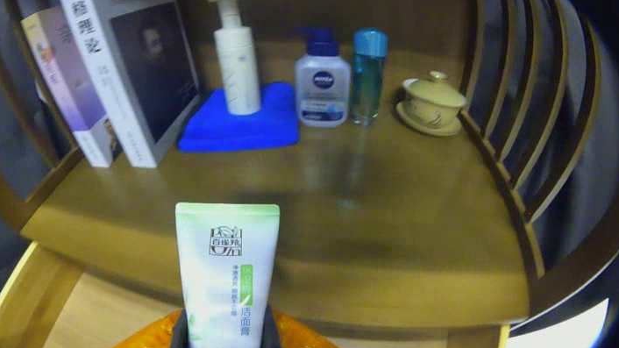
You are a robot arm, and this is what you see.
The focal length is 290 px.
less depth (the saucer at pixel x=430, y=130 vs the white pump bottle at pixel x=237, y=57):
the white pump bottle
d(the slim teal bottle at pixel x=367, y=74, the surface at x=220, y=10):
18 centimetres
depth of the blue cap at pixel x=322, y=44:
28 centimetres
